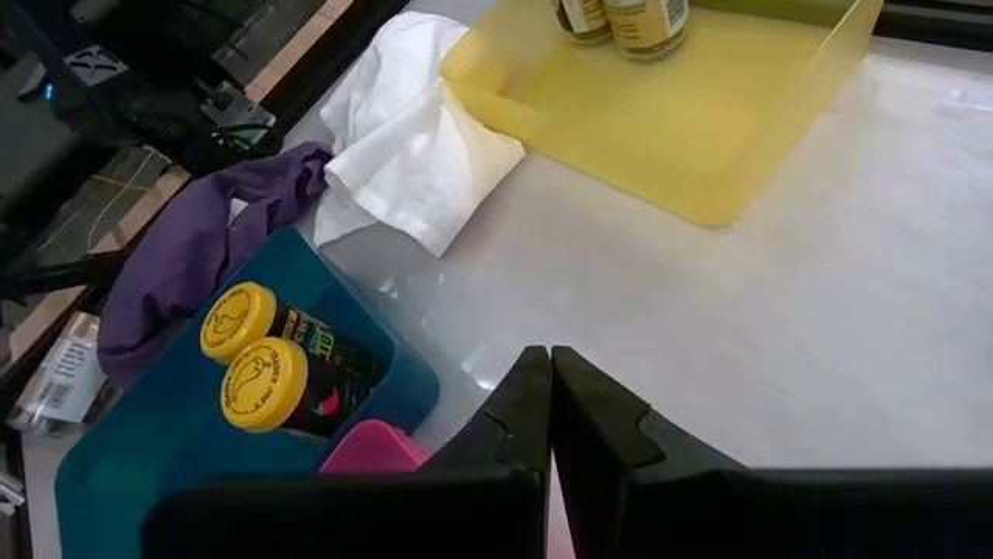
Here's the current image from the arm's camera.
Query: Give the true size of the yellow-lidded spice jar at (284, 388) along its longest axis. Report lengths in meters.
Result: 0.067 m
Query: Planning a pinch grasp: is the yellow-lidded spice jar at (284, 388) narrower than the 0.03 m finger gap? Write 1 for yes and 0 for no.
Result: 0
